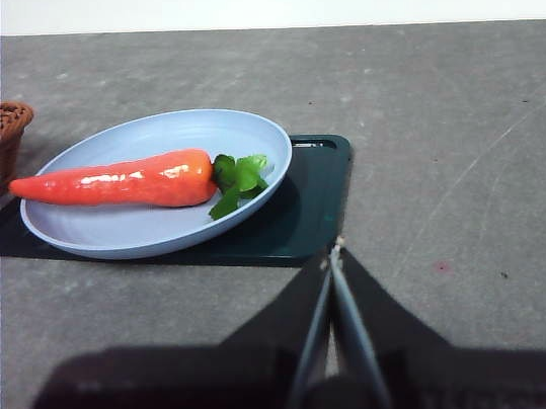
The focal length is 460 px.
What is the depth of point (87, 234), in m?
0.327
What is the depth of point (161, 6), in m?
0.770
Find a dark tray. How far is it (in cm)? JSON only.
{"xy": [300, 218], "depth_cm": 33.2}
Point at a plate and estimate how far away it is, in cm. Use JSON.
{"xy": [111, 232], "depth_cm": 33.0}
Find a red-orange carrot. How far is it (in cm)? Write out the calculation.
Pixel: (174, 177)
Edge pixels: (43, 202), (212, 173)
Apparent size = sqrt((212 - 43)^2 + (202 - 173)^2) = 171 px
Actual size ≈ 11.9 cm
Depth = focal length * actual size / apparent size = 460 * 11.9 / 171 = 32.0 cm
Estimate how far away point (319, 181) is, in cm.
37.0
